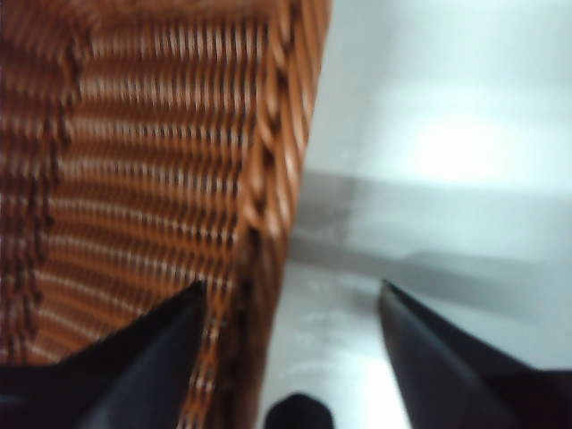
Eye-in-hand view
Determine whether the basket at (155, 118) is positioned to the right of the gripper in the frame. Write 1 for yes and 0 for no.
0
Estimate how much forward motion is left before the fingertips draw even with the basket. Report lengths in millimeters.
94mm
Up or down, and how much, to bring the fingers in line with the basket in the wrist camera picture, in millimeters?
up 44mm
